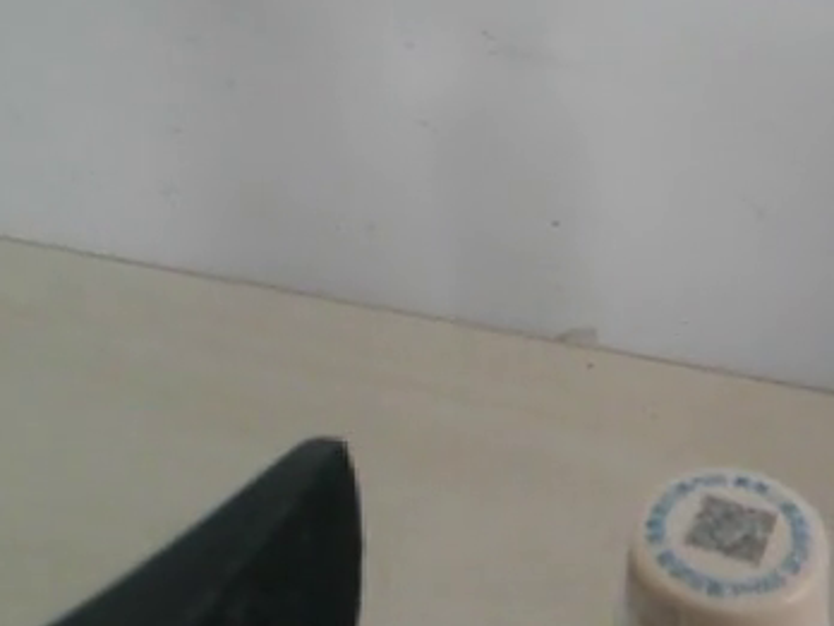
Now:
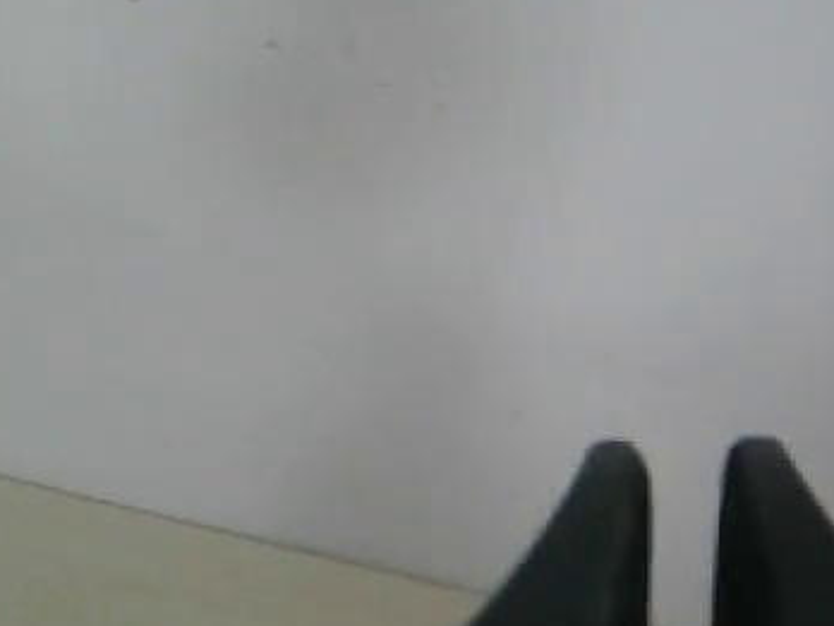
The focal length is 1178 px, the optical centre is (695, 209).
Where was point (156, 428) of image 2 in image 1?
[47, 145]
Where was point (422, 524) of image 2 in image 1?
[336, 233]
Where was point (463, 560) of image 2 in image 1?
[383, 268]
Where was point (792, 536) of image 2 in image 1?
on the gripper
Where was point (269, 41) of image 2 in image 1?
out of view
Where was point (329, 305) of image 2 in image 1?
out of view
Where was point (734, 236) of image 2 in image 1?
out of view
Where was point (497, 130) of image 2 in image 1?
out of view
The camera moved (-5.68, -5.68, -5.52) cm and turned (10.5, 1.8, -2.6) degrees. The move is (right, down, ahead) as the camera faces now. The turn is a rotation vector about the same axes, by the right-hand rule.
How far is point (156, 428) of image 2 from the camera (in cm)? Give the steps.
In image 1: (47, 145)
Lens distortion: small
Without the rotation = (47, 145) rotated by (-10.5, -1.8, 2.6) degrees = (-7, 331)
Parallax in x = -7 - 156 = -163 px
Pixels from centre = -7 - 695 = -702 px
Depth = (focal length * move right - pixels from centre * move ahead) / parallax = (1178 * (-5.68) - (-702) * (-5.52)) / (-163) = (-6691.04 - 3875.04) / (-163) = -10566.08 / (-163) = 64.8 cm
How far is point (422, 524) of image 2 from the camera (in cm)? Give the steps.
In image 1: (336, 233)
Lens distortion: small
Without the rotation = (336, 233) rotated by (-10.5, -1.8, 2.6) degrees = (282, 436)
Parallax in x = 282 - 422 = -140 px
Pixels from centre = 282 - 695 = -413 px
Depth = (focal length * move right - pixels from centre * move ahead) / parallax = (1178 * (-5.68) - (-413) * (-5.52)) / (-140) = (-6691.04 - 2279.76) / (-140) = -8970.8 / (-140) = 64.1 cm
